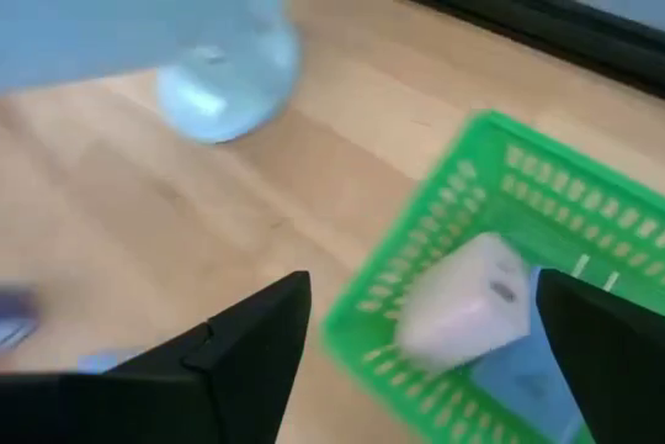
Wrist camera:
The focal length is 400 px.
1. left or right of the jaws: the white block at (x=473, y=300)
It's right for the white block at (x=473, y=300).
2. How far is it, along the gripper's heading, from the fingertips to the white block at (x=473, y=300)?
Estimated 3.0 cm.
